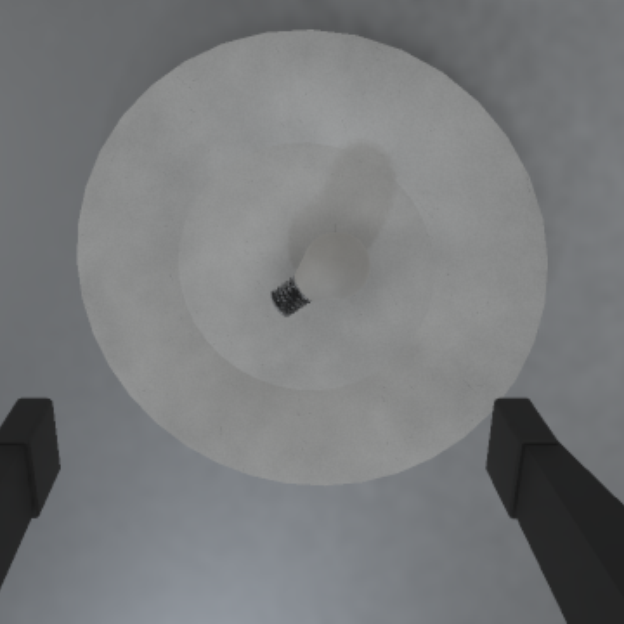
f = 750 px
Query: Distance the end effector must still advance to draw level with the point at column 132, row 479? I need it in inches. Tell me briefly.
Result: Close to 5.8 inches.
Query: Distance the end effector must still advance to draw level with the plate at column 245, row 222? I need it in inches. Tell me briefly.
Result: Close to 5.4 inches.
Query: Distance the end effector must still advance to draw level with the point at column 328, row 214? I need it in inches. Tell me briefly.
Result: Close to 5.1 inches.
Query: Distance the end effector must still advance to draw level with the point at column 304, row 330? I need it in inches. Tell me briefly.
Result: Close to 5.1 inches.
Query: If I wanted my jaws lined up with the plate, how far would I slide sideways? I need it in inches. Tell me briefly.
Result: Something like 0.4 inches to the left.
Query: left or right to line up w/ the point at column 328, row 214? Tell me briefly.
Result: Pretty sure it's right.
